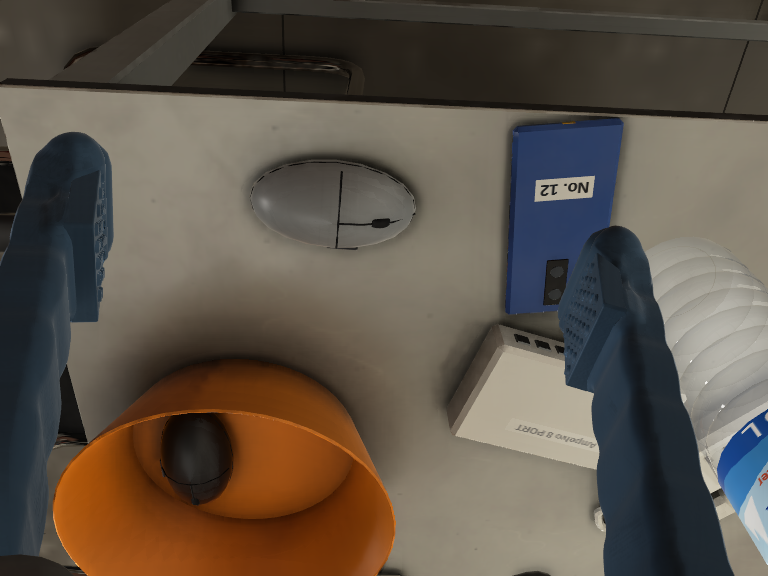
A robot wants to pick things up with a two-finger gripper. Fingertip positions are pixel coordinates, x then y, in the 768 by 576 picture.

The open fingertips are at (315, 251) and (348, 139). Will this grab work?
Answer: Yes

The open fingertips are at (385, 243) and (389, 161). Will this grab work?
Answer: Yes

